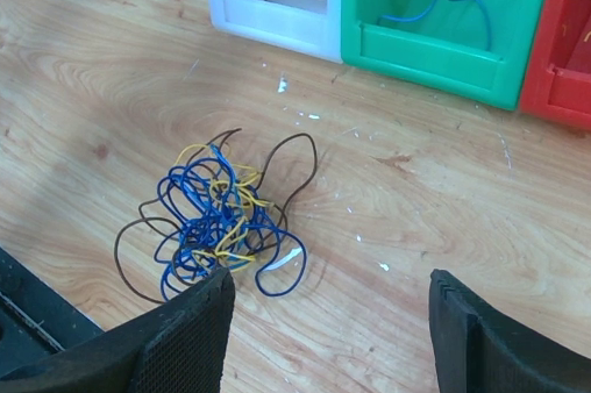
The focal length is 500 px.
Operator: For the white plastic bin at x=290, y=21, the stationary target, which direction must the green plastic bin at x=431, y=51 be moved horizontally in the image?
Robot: left
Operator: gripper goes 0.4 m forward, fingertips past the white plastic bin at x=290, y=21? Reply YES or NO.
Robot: YES
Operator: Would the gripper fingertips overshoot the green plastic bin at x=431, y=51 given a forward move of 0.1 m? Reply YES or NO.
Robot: NO
